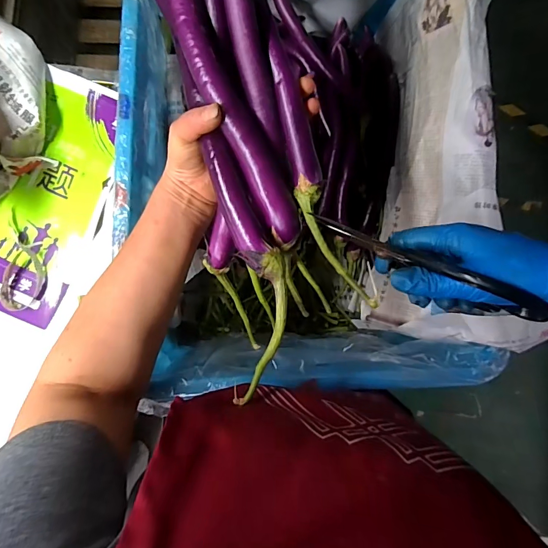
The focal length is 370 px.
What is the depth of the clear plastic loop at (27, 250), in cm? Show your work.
Endpoints: (13, 212), (0, 302)
Actual size ≈ 11.2 cm
Size in the image = √((13 - 0)² + (302 - 212)²) = 91 px
Depth = focal length × actual size / size in the image = 370 × 11.2 / 91 = 45.5 cm
